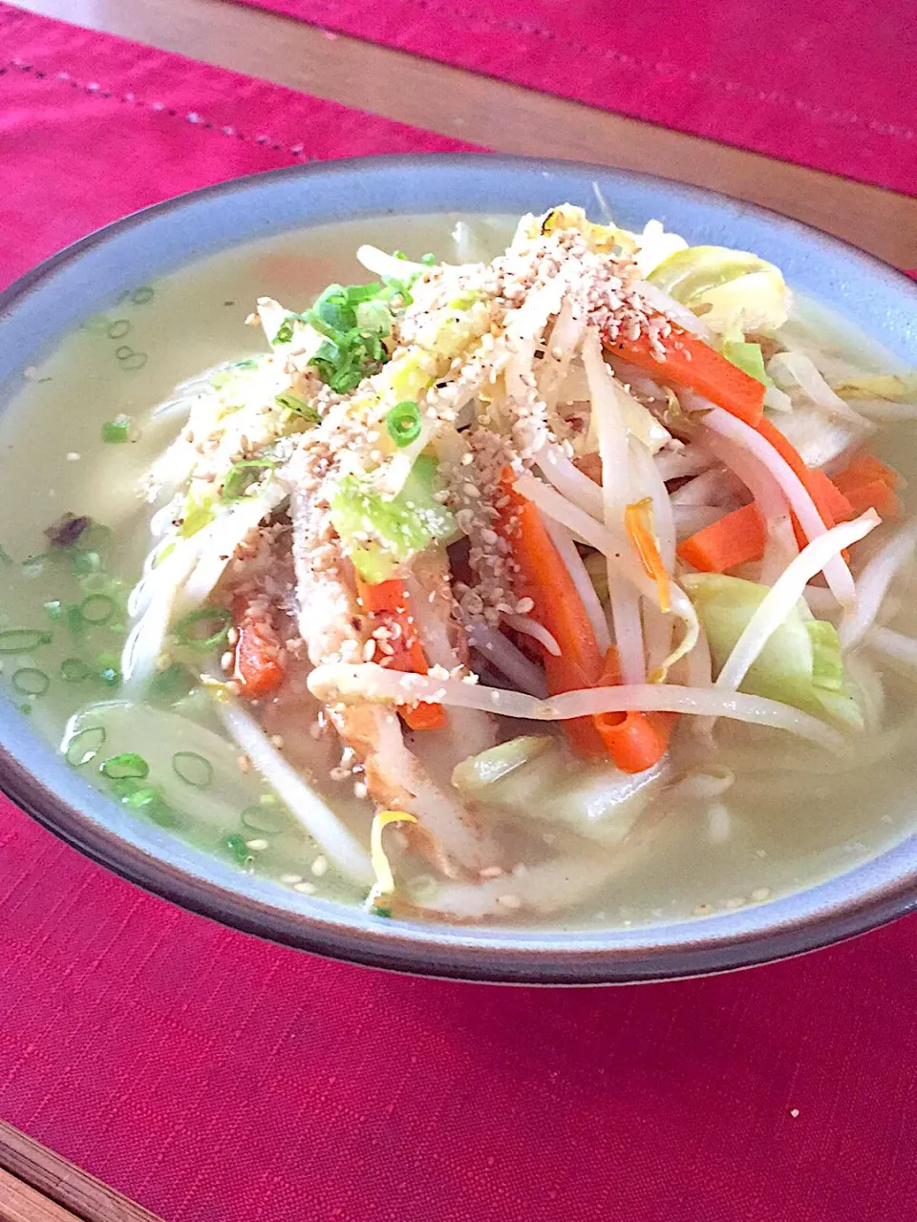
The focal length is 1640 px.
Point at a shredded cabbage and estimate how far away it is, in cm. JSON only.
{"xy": [558, 786], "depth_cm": 32.0}
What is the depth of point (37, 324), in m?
0.378
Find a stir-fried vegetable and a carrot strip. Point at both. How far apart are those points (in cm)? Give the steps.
Stir-fried vegetable: at (782, 655), depth ≈ 32.6 cm
Carrot strip: at (551, 610), depth ≈ 32.8 cm
Offset across the image ≈ 4.7 cm
Depth offset = 32.8 - 32.6 = 0.2 cm
Straight-line distance = √(offset across the image² + depth offset²) = √(4.7² + 0.2²) = 4.7 cm
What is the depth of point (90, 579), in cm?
35.3
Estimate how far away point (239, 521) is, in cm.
34.4
